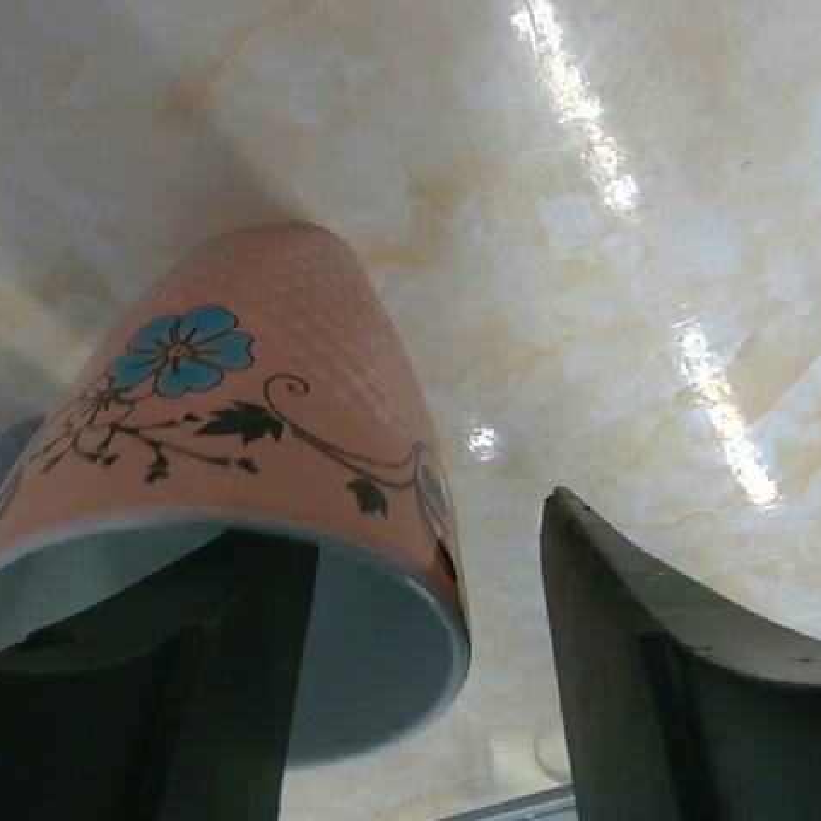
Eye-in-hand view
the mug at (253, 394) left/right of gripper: Left
